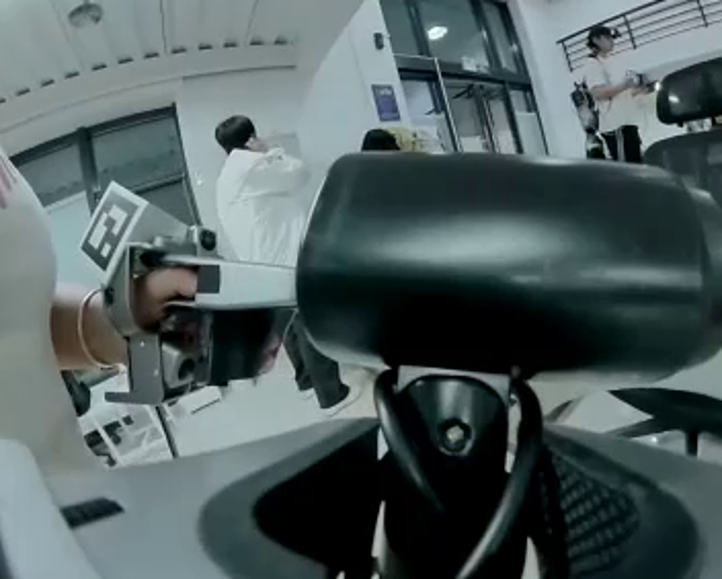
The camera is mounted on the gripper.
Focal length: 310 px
For this image, determine the depth of the surface at (378, 25). (in meters) Reply in plain English.
Answer: 2.99 m.
Need depth of the surface at (577, 19) from the camera. (in meters) Reply in plain English.
Answer: Estimated at 3.72 m.
How far away from the viewer does the surface at (544, 79) sit? (in meters) Reply in plain English.
Answer: Somewhere near 4.07 m.
Guess how far the surface at (485, 19) is from the lens. (in meters) Reply in plain English.
Answer: It's 3.96 m away.
How much farther from the viewer is the surface at (530, 79) than the surface at (384, 228)? (in meters) Reply in plain English.
Answer: That's about 4.21 m.
depth of the surface at (403, 140)
(in meters) Reply in plain English.
Answer: I'd estimate 2.89 m.
Tell me the distance between the surface at (378, 25) and the surface at (384, 228). (in meters) Reply in plain English.
Answer: Close to 4.25 m.
